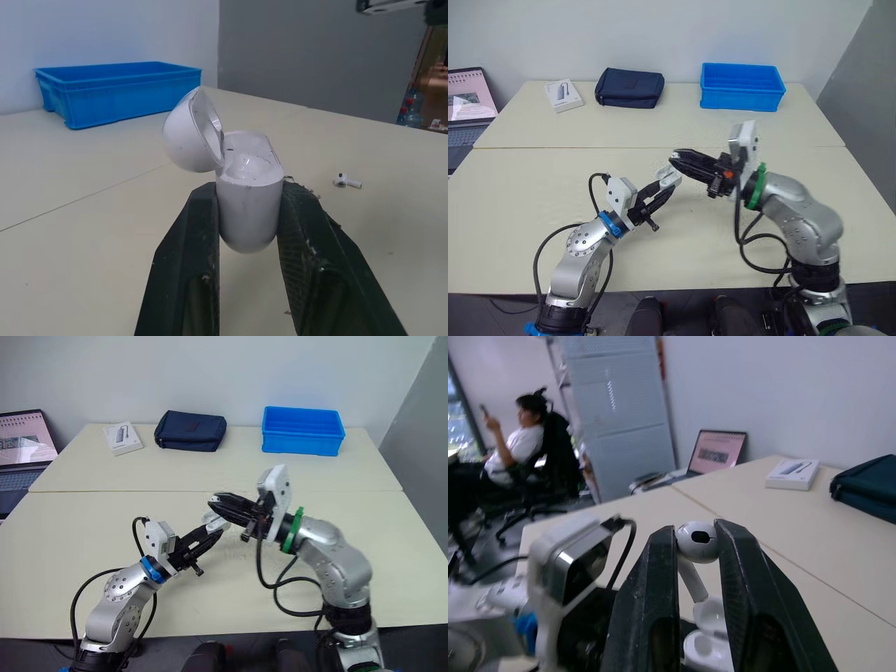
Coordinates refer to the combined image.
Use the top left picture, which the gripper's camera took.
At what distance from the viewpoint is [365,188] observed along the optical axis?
317mm

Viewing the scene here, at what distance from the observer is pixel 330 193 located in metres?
0.306

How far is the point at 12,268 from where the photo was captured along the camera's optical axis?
7.92 inches

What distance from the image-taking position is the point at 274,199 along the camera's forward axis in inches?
3.13

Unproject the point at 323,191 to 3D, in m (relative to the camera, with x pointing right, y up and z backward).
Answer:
(0.112, -0.024, -0.308)

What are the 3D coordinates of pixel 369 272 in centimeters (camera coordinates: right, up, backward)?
(3.3, -2.3, -6.1)

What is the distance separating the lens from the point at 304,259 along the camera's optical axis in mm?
65

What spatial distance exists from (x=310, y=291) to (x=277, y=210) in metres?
0.025

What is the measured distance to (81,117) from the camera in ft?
1.568

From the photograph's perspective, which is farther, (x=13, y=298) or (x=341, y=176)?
(x=341, y=176)

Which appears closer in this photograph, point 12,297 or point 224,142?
point 224,142

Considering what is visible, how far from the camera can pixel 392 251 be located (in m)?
0.225

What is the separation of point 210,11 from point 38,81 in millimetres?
555

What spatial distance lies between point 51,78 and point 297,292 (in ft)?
1.764

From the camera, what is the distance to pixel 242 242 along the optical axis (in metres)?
0.083

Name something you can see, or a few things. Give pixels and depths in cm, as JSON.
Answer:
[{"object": "glossy white rounded earbud case", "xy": [245, 199], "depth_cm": 7.7}]
